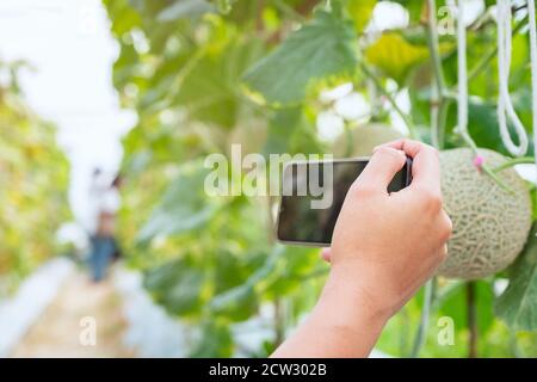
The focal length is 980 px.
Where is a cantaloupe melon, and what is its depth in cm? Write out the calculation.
Pixel: (482, 215)
Edge pixels: (480, 151), (487, 275)
Size in pixels = √((487 - 480)² + (275 - 151)²) = 124 px
Actual size ≈ 12.8 cm
Depth = focal length × actual size / size in pixels = 980 × 12.8 / 124 = 101.2 cm
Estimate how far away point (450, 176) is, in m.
1.01
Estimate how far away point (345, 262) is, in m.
0.81
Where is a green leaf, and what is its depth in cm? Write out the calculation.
Pixel: (304, 60)
Edge pixels: (254, 93), (352, 29)
Size in pixels = √((352 - 254)² + (93 - 29)²) = 117 px
Actual size ≈ 13.7 cm
Depth = focal length × actual size / size in pixels = 980 × 13.7 / 117 = 114.8 cm
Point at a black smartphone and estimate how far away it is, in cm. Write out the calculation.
Pixel: (320, 197)
Edge pixels: (277, 223), (411, 159)
Size in pixels = √((411 - 277)² + (223 - 159)²) = 148 px
Actual size ≈ 15.0 cm
Depth = focal length × actual size / size in pixels = 980 × 15.0 / 148 = 99.3 cm
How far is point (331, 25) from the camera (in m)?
1.13
